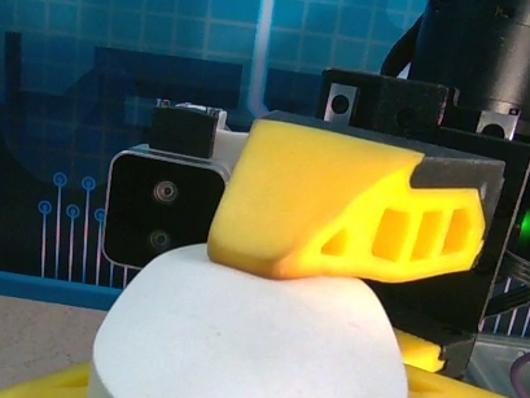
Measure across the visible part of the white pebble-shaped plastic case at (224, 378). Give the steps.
True span ≈ 3.7 cm
Opposite edges: (91, 378), (404, 378)
Span in the image = 404 - 91 = 313 px
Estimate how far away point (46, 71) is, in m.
0.597
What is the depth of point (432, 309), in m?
0.138
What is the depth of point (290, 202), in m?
0.085
